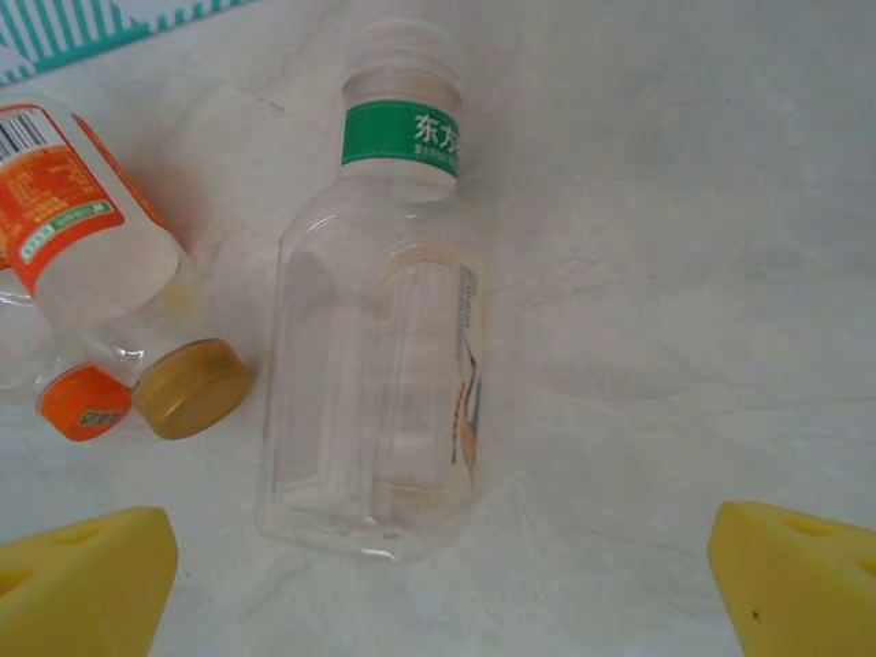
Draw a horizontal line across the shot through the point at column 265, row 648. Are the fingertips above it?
yes
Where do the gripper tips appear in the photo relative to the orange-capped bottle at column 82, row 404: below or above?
below
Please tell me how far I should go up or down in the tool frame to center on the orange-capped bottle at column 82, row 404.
55 mm down
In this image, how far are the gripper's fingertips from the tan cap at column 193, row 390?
132 mm
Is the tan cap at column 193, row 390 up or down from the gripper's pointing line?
down
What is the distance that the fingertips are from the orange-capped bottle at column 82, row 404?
198 mm
